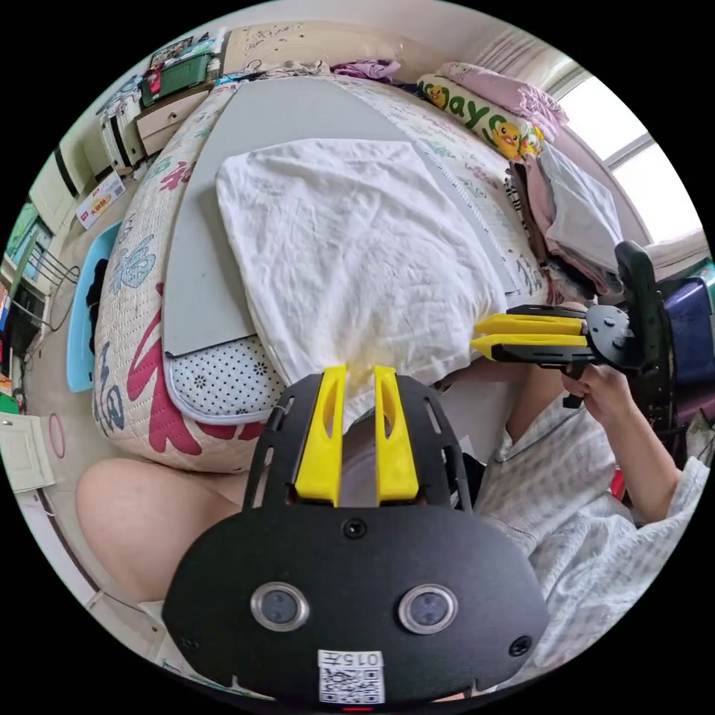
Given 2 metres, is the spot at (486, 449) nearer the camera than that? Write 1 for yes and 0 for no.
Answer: 1
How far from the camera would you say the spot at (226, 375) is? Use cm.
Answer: 14.3 centimetres
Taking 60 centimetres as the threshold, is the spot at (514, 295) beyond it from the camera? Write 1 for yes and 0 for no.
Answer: 0
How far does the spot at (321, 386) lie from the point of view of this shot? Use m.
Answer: 0.104 metres
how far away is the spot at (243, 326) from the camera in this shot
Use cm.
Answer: 15.0 centimetres
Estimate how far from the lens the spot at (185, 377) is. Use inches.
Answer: 5.2 inches
